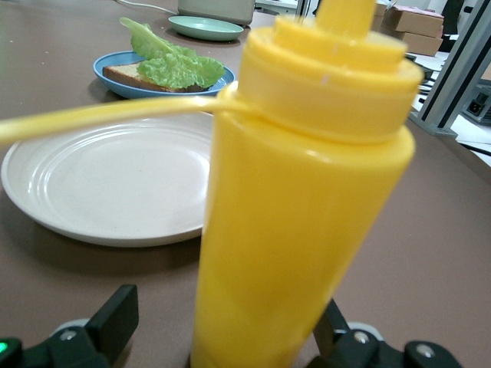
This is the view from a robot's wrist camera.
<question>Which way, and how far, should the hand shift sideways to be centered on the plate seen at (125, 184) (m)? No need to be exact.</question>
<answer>The lateral offset of the plate seen at (125, 184) from the gripper fingertips is 0.09 m left.</answer>
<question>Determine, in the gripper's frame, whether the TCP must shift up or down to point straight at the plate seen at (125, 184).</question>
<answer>For pointing at the plate seen at (125, 184), the required vertical shift in the gripper's frame is up.</answer>
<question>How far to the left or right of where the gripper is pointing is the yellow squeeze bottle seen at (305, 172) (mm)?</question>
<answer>The lateral offset of the yellow squeeze bottle seen at (305, 172) from the gripper fingertips is 23 mm right.</answer>
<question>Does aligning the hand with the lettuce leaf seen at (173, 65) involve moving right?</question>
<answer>No</answer>
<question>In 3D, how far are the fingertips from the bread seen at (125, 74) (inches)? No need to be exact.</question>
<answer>Right now, the bread seen at (125, 74) is 13 in from the gripper tips.</answer>
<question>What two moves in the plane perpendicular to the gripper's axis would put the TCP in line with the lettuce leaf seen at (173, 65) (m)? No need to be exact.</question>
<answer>The alignment correction needed for the lettuce leaf seen at (173, 65) in the gripper's frame is 0.09 m left and 0.19 m up.</answer>
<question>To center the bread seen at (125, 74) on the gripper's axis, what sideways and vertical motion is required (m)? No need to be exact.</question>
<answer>Aligning the claw with the bread seen at (125, 74) in the end effector's frame takes 0.15 m left and 0.18 m up.</answer>
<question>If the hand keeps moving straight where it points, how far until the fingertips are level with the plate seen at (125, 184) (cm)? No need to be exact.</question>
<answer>Projected onto the approach axis, the distance from the fingertips to the plate seen at (125, 184) comes to 8 cm.</answer>
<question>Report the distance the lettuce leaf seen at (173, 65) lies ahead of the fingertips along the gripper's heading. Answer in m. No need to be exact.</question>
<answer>The forward offset of the lettuce leaf seen at (173, 65) from the gripper's fingertips along the approach axis is 0.26 m.</answer>
